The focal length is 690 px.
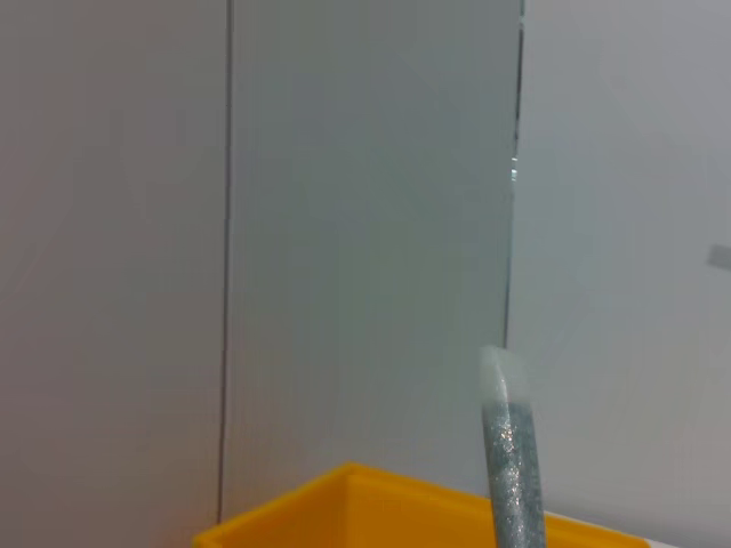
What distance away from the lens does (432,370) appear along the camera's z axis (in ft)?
1.994

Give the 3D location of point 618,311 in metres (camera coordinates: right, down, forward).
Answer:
(0.251, 0.033, 0.673)

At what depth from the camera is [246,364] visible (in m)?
0.413

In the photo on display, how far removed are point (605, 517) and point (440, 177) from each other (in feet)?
1.245

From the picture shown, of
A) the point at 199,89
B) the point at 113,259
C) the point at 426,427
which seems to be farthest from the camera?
the point at 426,427

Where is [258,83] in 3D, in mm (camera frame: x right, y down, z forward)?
(-58, -113, 408)

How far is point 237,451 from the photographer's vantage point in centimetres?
41.2

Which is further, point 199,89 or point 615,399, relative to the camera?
point 615,399

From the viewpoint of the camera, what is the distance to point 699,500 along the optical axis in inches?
25.48

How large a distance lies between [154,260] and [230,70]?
117 millimetres

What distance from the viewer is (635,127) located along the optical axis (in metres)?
0.654

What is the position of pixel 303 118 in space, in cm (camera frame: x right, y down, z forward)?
(-3.4, -10.1, 44.2)

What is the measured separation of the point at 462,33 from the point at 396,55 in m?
0.112

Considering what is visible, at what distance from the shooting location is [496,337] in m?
0.718

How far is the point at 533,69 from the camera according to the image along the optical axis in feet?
2.293

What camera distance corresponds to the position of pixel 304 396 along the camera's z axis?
0.461 metres

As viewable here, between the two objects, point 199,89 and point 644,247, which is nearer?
point 199,89

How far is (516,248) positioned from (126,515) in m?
0.486

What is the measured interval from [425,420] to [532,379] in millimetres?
170

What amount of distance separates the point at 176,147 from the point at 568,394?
49.4 cm

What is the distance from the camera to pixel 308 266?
0.457 metres

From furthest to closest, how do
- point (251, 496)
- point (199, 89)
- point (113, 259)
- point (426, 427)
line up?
point (426, 427) → point (251, 496) → point (199, 89) → point (113, 259)

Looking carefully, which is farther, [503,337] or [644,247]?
[503,337]
